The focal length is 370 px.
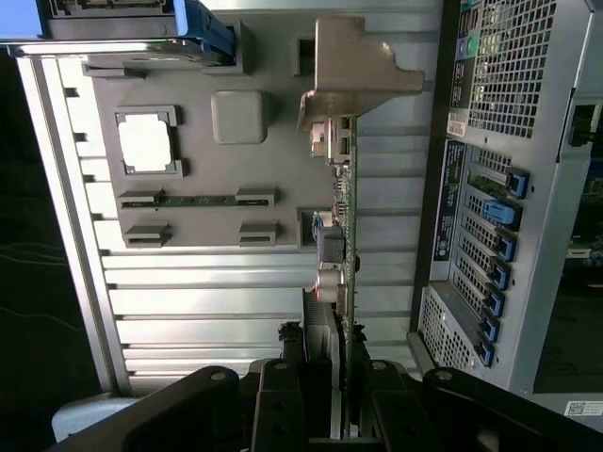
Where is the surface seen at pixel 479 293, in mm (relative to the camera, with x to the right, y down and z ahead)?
(153, 54, 316)

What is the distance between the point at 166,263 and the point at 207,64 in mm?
214

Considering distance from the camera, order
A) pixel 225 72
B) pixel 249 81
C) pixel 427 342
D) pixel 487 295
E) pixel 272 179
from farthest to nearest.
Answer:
pixel 427 342
pixel 272 179
pixel 249 81
pixel 225 72
pixel 487 295

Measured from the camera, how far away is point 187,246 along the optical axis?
0.382 m

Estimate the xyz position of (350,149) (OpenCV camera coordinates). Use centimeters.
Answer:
(1.5, -2.5, 11.6)

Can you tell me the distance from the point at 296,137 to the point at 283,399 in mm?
286

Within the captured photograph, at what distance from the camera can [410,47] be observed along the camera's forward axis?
12.57 inches

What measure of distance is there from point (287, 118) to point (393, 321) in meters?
0.248

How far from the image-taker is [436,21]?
0.311m

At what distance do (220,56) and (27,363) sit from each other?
1.823 metres

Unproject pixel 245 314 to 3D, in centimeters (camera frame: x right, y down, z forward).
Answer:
(-6.2, 9.5, 41.7)

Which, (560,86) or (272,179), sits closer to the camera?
(560,86)

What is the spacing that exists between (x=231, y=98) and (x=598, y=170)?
0.340 m

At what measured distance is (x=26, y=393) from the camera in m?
1.609

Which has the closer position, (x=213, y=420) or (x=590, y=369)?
(x=213, y=420)

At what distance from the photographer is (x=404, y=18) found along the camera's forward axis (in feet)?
1.022

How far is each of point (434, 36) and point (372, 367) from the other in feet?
1.006

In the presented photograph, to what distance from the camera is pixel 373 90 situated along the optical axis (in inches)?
3.39

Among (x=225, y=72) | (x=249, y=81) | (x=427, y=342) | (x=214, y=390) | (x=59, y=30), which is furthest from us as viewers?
(x=427, y=342)

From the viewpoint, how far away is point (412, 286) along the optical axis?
15.74 inches

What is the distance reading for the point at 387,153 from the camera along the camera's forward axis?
1.157 ft

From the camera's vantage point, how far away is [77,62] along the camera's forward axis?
329mm

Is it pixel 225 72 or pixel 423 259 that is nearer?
pixel 225 72
